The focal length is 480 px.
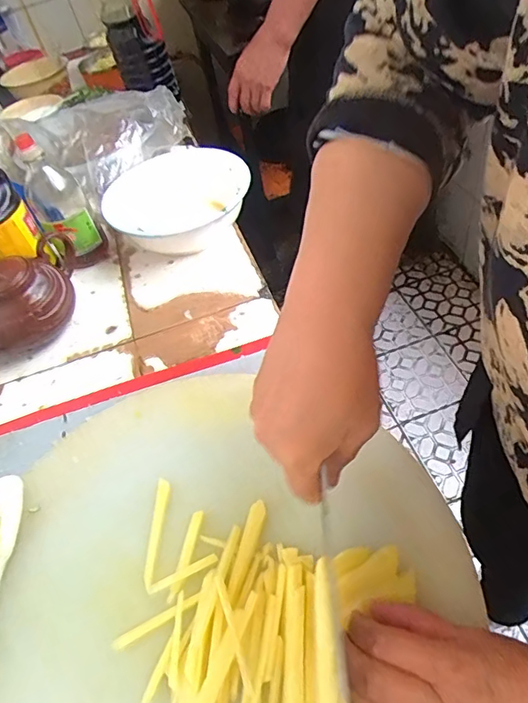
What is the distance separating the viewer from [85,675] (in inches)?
13.74

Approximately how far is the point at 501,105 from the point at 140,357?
1.528 feet

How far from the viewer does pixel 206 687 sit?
0.317 meters

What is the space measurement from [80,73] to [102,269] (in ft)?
2.496

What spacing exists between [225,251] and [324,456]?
510mm

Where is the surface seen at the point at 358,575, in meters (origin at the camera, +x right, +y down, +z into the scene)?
(0.069, 0.162, 0.346)

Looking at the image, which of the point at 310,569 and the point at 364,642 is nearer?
the point at 364,642

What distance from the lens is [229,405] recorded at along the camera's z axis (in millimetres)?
465

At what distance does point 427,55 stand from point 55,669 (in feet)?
1.589

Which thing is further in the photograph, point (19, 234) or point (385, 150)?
point (19, 234)

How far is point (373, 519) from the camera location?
1.277ft

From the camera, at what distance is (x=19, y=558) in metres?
0.413

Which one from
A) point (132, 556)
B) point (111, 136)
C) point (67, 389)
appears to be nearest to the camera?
point (132, 556)

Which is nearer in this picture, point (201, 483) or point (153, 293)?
point (201, 483)

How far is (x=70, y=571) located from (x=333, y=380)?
0.956 feet

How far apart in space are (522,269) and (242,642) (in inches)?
11.78

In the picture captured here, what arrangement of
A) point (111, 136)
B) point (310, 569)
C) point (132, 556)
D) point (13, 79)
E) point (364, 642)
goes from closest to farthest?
point (364, 642), point (310, 569), point (132, 556), point (111, 136), point (13, 79)

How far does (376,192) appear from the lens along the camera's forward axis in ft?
0.938

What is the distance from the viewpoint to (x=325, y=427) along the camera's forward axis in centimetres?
27.2

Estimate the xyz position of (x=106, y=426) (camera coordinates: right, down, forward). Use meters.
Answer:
(-0.160, 0.076, 0.485)

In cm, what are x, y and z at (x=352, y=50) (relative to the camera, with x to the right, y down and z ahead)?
(5.7, -19.4, 30.7)

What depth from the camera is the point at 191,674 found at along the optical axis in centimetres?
32.2

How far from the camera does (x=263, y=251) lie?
1.737 m
